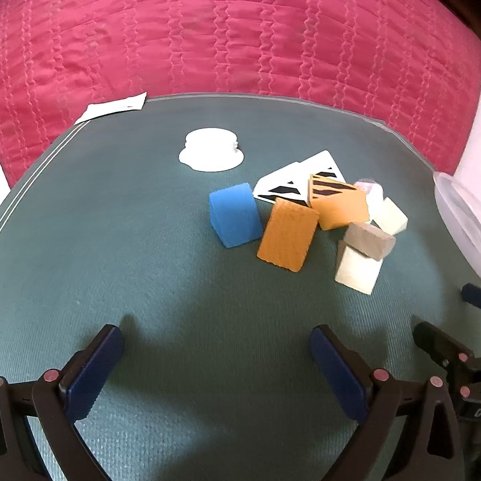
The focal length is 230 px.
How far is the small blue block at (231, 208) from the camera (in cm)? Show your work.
True size ≈ 3.7 cm
Opposite edges: (225, 188), (242, 243)
Size in pixels = sqrt((242 - 225)^2 + (243 - 188)^2) = 58 px
Distance = focal length * true size / size in pixels = 230 * 3.7 / 58 = 14.7 cm
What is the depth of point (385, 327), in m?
0.114
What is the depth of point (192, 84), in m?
0.399
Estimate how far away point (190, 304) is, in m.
0.125
